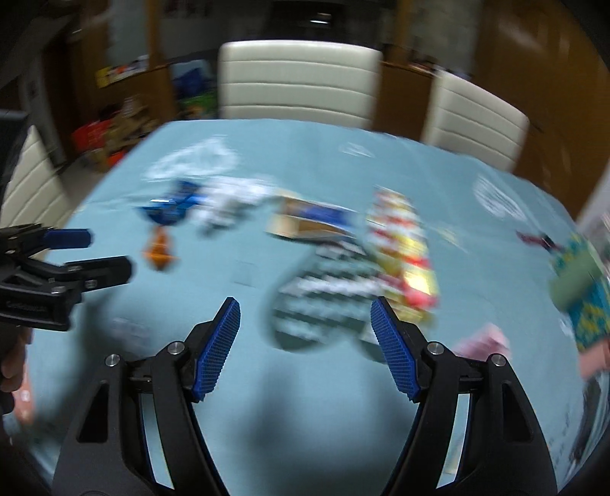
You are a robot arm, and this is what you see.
between the spot at (272, 230) and the green bag at (323, 290) which is further from camera
(1) the green bag at (323, 290)
(2) the spot at (272, 230)

2

how far between the gold wrapper at (403, 248) and the green bag at (323, 290)
(1) 3.5 inches
(2) 6.1 inches

1

Can you tell me which is farther away, the spot at (172, 237) or the spot at (224, 158)?
(1) the spot at (224, 158)
(2) the spot at (172, 237)

1

How far apart are the spot at (476, 235) and the spot at (224, 158) in real space, point to point?
(1) 16.5 inches
(2) 32.9 inches

1

